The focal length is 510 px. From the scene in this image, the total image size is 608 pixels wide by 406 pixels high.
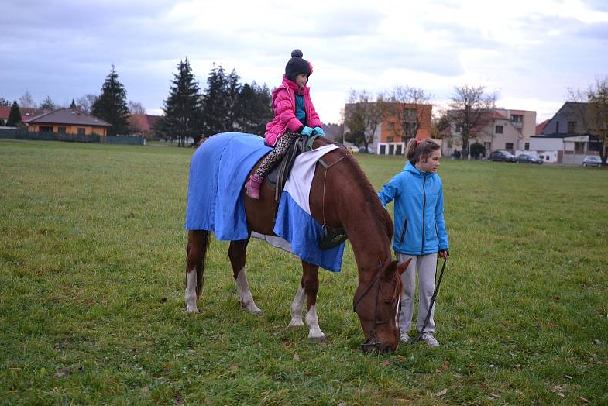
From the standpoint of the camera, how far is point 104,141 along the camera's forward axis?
66.8 metres

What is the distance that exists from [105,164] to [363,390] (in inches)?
879

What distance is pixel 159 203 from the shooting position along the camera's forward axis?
13298mm

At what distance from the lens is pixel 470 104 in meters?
74.7

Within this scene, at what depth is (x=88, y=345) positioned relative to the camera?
4.81m

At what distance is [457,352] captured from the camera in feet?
17.1

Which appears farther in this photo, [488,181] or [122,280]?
[488,181]

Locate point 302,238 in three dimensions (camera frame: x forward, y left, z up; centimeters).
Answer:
(519, 2, -36)

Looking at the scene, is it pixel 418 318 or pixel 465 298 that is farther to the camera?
pixel 465 298

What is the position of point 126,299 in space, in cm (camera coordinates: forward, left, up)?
(613, 213, -116)

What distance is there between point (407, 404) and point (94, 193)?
1212cm

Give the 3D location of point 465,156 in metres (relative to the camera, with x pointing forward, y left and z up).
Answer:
(73.53, -23.29, 6.74)

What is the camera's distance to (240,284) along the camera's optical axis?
639 cm

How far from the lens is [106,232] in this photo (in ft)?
31.1

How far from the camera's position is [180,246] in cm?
906

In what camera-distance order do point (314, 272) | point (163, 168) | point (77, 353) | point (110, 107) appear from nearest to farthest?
point (77, 353)
point (314, 272)
point (163, 168)
point (110, 107)

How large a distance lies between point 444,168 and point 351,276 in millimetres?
32475

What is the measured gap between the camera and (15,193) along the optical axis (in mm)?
12847

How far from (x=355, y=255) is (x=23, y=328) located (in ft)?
11.0

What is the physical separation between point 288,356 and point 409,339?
1.41 m

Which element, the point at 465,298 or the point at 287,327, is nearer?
the point at 287,327

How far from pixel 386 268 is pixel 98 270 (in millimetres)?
4552

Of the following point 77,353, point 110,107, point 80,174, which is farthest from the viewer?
point 110,107
